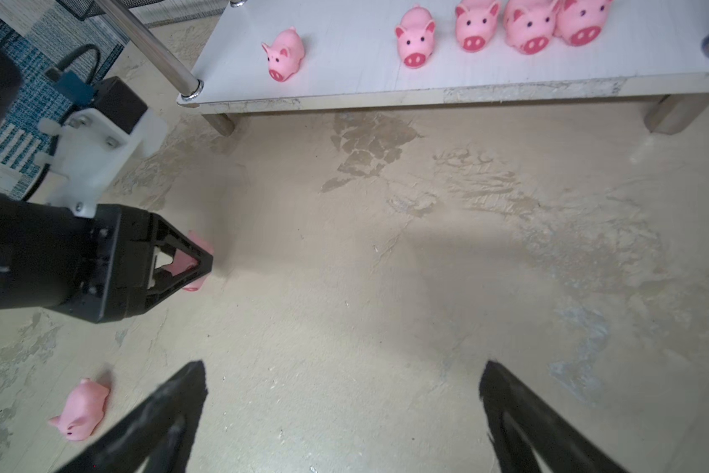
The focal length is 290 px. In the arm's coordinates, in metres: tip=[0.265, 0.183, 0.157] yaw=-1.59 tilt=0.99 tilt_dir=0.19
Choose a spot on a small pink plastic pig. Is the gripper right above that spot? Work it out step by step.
Small pink plastic pig: pixel (582, 16)
Spot straight below the gripper: (398, 382)
Offset right in the image ≈ 0.161 m
Offset up in the image ≈ 0.209 m
Image right, in the arm's axes = (cos(yaw), sin(yaw)) = (cos(-1.59), sin(-1.59)) = (-0.019, -1.000)
Image up, in the arm's axes = (-sin(yaw), cos(yaw)) = (1.000, -0.019)
Move = offset right * image right + offset up * image up = 0.161 * (-0.019, -1.000) + 0.209 * (1.000, -0.019) = (0.206, -0.165) m
Goal = tip + move = (0.265, 0.183) + (0.206, -0.165) = (0.471, 0.018) m
Distance to move = sqrt(0.206^2 + (-0.165)^2) = 0.264 m
Lined up (within 0.02 m)? 0.264 >= 0.02, so no
